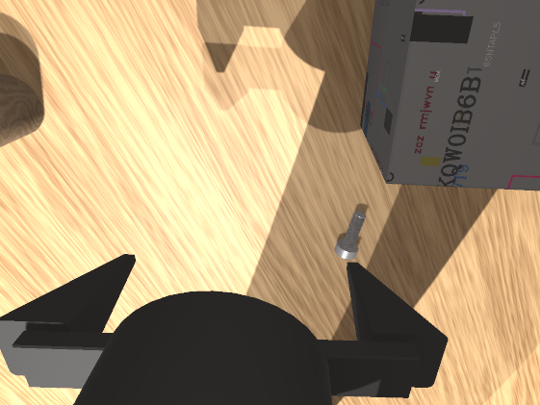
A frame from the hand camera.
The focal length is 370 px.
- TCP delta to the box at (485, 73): 3.4 inches right / 2.8 inches up / 0.4 inches forward
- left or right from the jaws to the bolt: Right
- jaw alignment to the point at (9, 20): 5.3 inches left / 3.4 inches up
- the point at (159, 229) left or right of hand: Left
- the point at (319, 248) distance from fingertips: 4.7 inches
